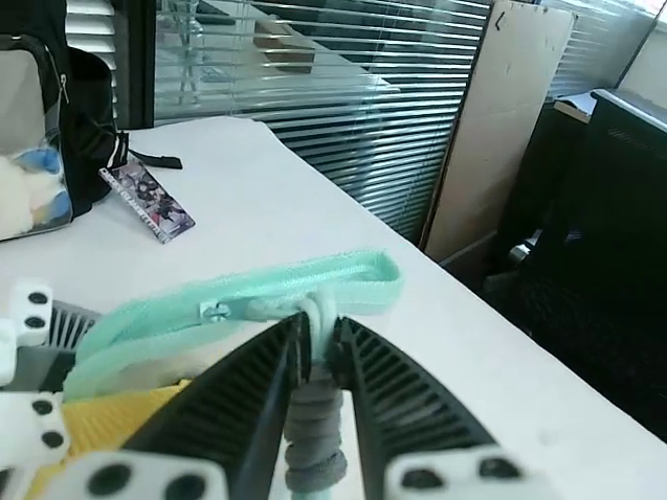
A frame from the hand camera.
**Question:** What's the 3D distance the printed tag at (151, 199) to the dark bag at (41, 125)? Give it in centimeters.
**Answer:** 12.2 cm

**Question:** is the dark bag at (41, 125) nearer to camera compared to the printed tag at (151, 199)
Yes or no?
**Answer:** yes

**Question:** whether the spot at (379, 99) is farther from the viewer than the spot at (205, 411)
Yes or no?
**Answer:** yes

**Question:** What's the z-distance of the spot at (371, 97) from the camera? Give it in centimeters.
**Answer:** 94.6 cm

**Question:** the depth at the spot at (610, 60)? Give it in centimeters.
**Answer:** 145.7 cm

**Question:** closest to cam between the spot at (218, 390) and the spot at (331, 452)?
**Answer:** the spot at (218, 390)

**Question:** depth from camera for the spot at (215, 401)
Give it in centimeters.
**Answer:** 9.6 cm

**Question:** how far away is the spot at (331, 452) from the spot at (371, 97)
Give it in centimeters.
**Answer:** 89.2 cm

